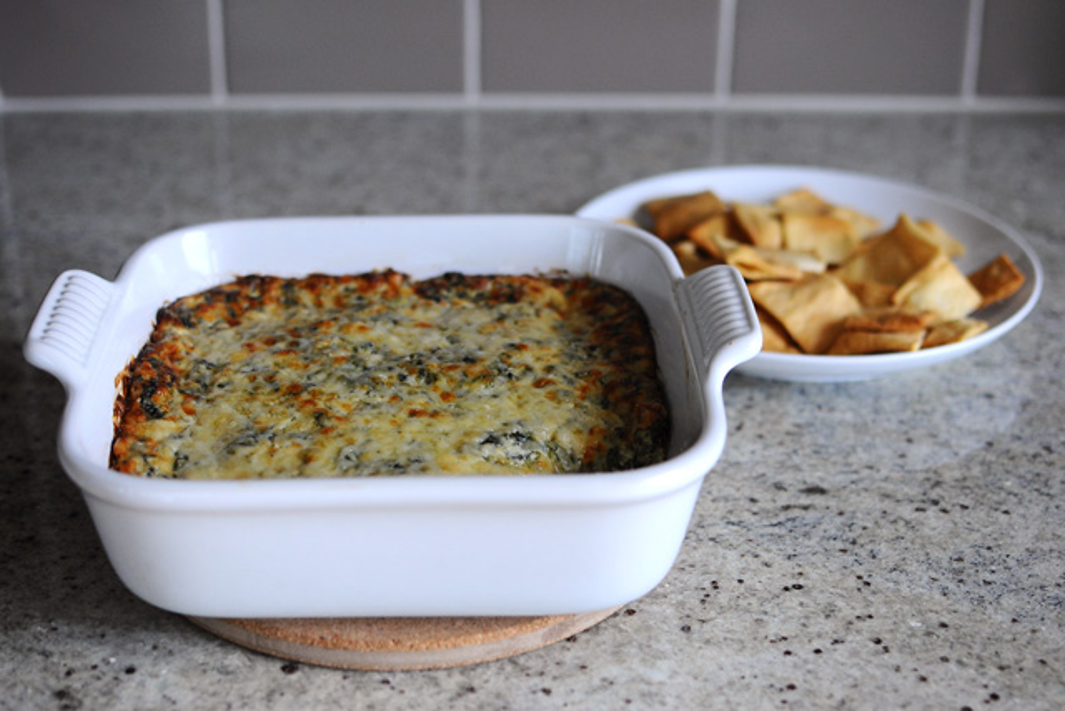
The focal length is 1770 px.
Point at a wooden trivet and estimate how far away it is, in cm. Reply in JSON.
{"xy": [400, 638], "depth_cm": 58.3}
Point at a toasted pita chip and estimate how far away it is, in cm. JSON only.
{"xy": [807, 308], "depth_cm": 74.9}
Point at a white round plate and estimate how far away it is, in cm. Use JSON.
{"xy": [877, 205], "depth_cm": 92.4}
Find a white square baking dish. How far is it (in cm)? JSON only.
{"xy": [395, 515], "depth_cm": 53.6}
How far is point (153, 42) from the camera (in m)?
1.144
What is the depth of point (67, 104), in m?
1.163
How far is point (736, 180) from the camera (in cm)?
94.2
